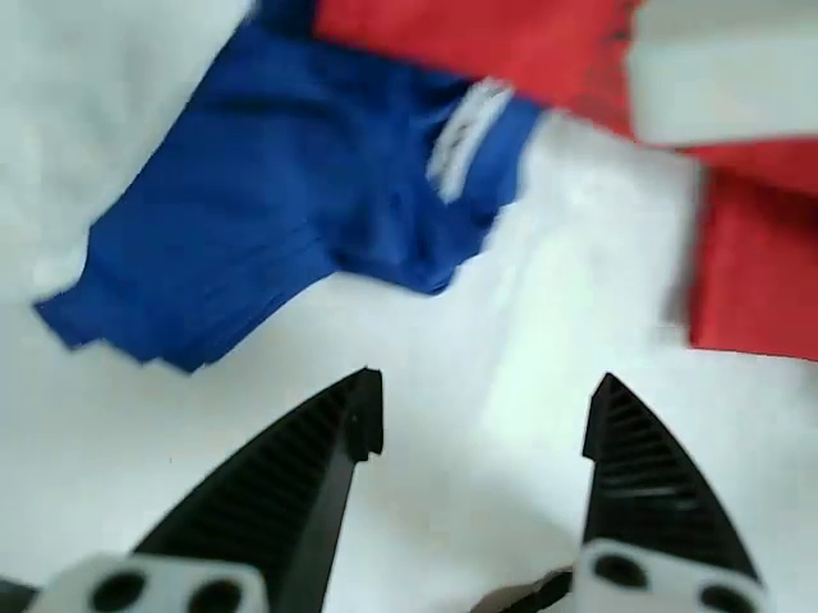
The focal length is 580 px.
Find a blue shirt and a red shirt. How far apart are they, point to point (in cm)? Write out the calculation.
Blue shirt: at (269, 204), depth ≈ 18.4 cm
Red shirt: at (754, 256), depth ≈ 20.0 cm
Gap in the image plane ≈ 16.4 cm
Depth gap = 20.0 - 18.4 = 1.6 cm
Straight-line distance = √(gap in the image plane² + depth gap²) = √(16.4² + 1.6²) = 16.5 cm
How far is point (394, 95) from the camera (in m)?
0.17
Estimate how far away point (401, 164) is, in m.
0.18
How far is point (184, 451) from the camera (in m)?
0.25
